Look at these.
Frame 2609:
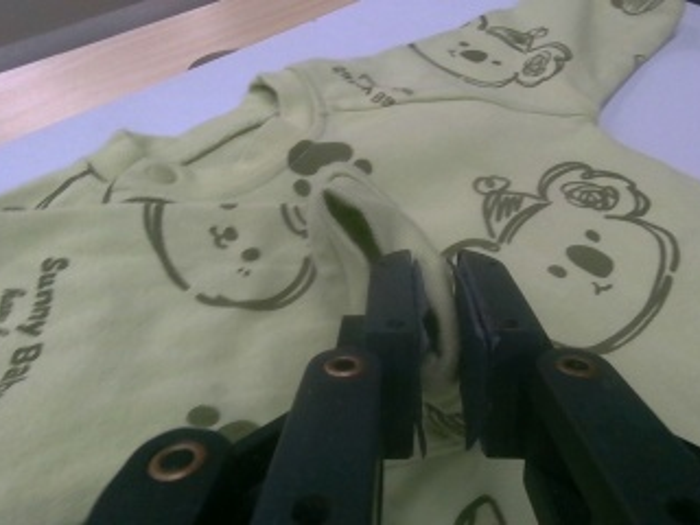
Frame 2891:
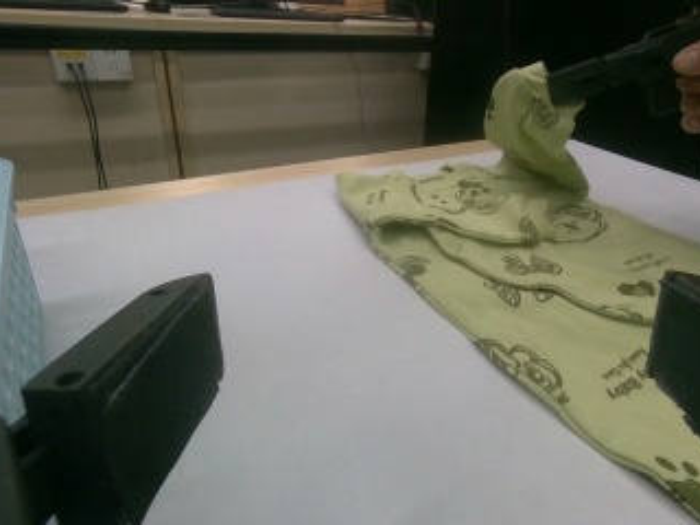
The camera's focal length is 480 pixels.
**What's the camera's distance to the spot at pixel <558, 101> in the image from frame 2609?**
206 millimeters.

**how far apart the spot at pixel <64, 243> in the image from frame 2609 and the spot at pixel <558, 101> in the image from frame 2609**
I get 199 millimeters.

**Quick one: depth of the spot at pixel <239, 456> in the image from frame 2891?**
Roughly 195 millimeters.

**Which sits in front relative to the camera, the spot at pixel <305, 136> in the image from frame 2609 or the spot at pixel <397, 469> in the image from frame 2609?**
It's the spot at pixel <397, 469> in the image from frame 2609.

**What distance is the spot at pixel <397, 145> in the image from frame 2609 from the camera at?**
181 millimeters.

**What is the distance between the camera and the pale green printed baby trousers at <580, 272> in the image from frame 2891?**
Maybe 322 millimeters.

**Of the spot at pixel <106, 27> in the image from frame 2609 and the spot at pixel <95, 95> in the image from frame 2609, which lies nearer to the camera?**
The spot at pixel <95, 95> in the image from frame 2609 is closer.

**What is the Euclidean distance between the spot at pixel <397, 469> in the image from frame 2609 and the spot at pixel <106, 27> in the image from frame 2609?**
My estimate is 1416 millimeters.

